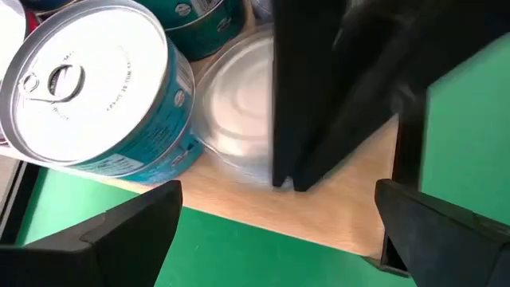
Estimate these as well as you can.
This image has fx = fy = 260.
Q: How far should the hand move laterally to line up with the teal-labelled tin at (176, 12)?
A: 5.5 centimetres left B: 5.5 centimetres right
A: A
Q: Moving forward 4.9 centimetres along where it's aimed, does the hand stay short of the can at (199, 37)?
A: Yes B: No
A: A
Q: Tell me if the tool tip is pointed at the can at (199, 37) with no more than 3 centimetres of miss.
A: No B: Yes
A: A
Q: Teleop check: in the wrist view, should I jog up or down to line up with the teal-labelled tin at (176, 12), and how far?
A: 7.7 centimetres up B: 7.7 centimetres down
A: A
